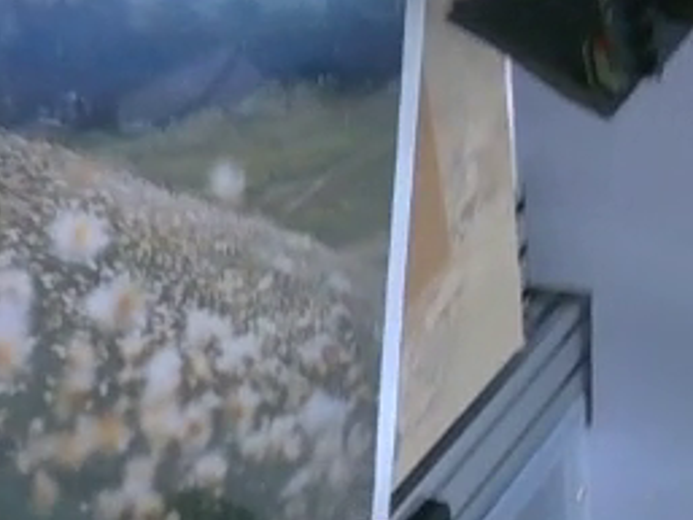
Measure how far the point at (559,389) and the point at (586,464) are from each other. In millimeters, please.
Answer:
88 millimeters.
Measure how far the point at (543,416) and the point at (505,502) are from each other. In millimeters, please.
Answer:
63 millimeters.
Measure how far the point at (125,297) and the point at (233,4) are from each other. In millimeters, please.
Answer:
114 millimeters.
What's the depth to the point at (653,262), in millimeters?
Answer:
738 millimeters.
